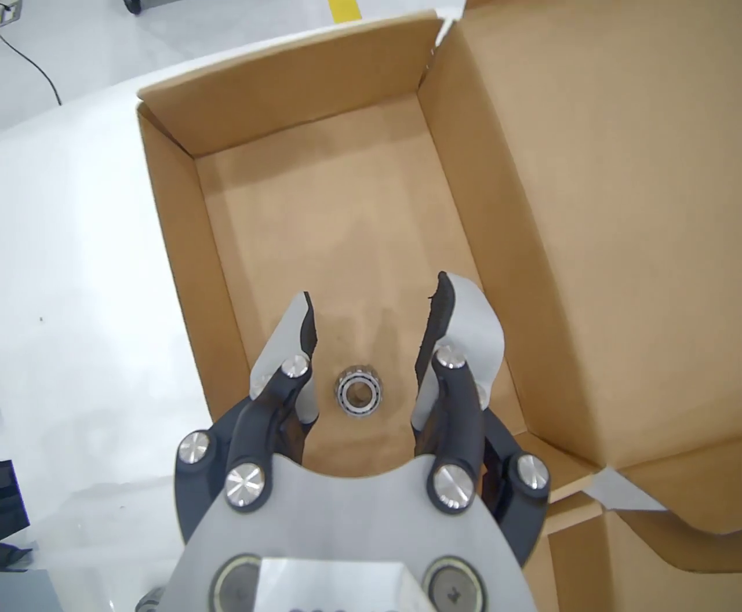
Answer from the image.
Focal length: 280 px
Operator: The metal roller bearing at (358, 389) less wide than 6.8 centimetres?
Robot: yes
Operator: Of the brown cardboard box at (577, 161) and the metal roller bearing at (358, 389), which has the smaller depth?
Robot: the brown cardboard box
